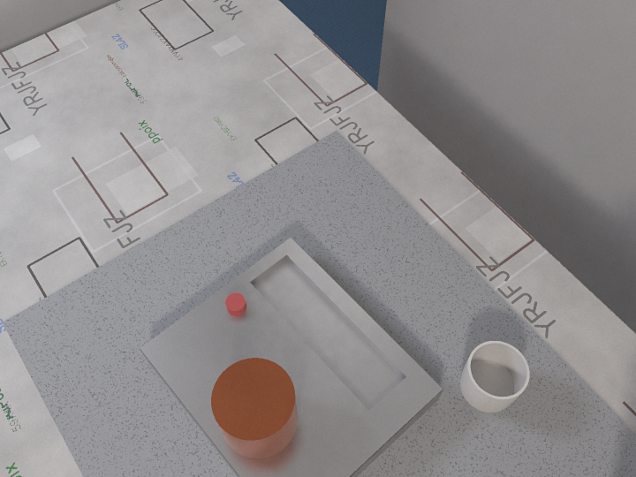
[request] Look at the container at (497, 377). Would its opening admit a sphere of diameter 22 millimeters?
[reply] Yes
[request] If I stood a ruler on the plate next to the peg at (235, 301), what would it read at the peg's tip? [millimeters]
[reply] 9 millimeters
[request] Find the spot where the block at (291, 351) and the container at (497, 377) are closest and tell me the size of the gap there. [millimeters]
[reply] 18 millimeters
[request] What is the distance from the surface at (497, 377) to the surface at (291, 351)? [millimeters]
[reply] 154 millimeters
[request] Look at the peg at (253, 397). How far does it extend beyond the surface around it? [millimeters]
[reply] 47 millimeters
